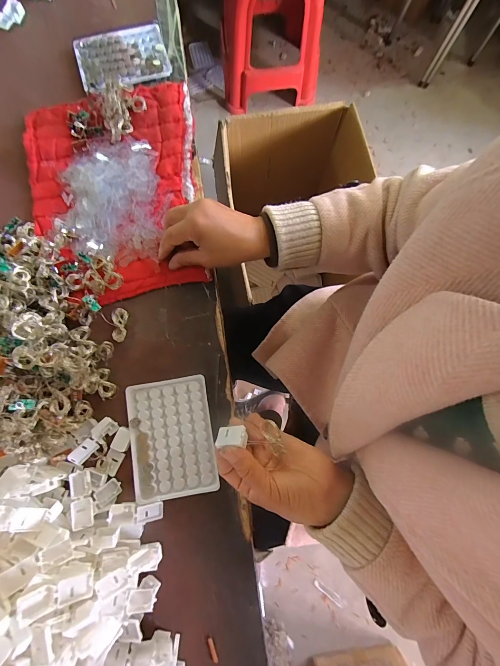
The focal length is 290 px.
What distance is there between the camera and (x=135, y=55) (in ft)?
1.398

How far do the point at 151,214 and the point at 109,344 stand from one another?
18.1cm

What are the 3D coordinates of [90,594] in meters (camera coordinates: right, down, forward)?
(-0.145, 0.238, 0.261)

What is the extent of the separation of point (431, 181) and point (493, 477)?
0.922ft

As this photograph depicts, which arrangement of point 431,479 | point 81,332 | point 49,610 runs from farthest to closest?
point 81,332
point 49,610
point 431,479

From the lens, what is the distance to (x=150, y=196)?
39.0cm

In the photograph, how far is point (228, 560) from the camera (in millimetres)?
320

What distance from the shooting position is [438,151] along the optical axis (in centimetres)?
120.2

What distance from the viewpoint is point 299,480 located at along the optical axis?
0.854 feet

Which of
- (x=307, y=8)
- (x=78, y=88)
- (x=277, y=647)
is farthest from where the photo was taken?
(x=307, y=8)

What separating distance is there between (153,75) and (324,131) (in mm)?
467

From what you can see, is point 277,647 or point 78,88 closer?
point 78,88

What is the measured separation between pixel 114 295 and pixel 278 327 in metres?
0.243

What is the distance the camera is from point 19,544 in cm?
27.2

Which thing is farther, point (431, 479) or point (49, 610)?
point (49, 610)

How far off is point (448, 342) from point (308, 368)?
0.746 feet

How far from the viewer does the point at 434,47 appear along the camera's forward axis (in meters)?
1.260

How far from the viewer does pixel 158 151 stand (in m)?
0.398

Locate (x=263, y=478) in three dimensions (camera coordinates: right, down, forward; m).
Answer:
(0.012, 0.128, 0.254)

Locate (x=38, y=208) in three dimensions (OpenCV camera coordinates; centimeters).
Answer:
(-28.3, -16.6, 38.4)

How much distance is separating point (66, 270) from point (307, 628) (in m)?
1.224

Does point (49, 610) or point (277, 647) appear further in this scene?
point (277, 647)

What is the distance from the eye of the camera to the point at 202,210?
31.1 cm
